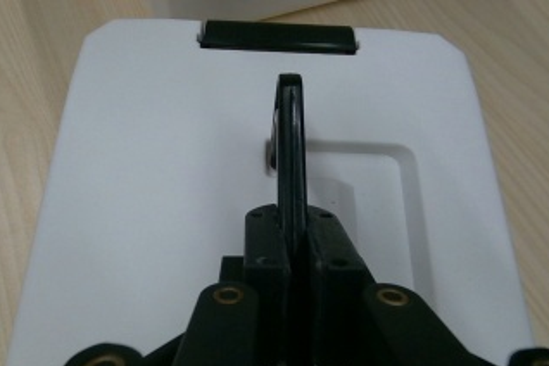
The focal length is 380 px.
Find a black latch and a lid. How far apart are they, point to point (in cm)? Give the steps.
Black latch: pixel (278, 37), depth: about 14.9 cm
Lid: pixel (142, 199), depth: about 11.8 cm
Gap in the image plane: about 7.9 cm
Depth gap = 14.9 - 11.8 = 3.1 cm
Total distance = sqrt(gap in the image plane^2 + depth gap^2) = sqrt(7.9^2 + 3.1^2) = 8.5 cm
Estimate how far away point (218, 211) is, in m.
0.119
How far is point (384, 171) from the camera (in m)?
0.139
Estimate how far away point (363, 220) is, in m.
0.130
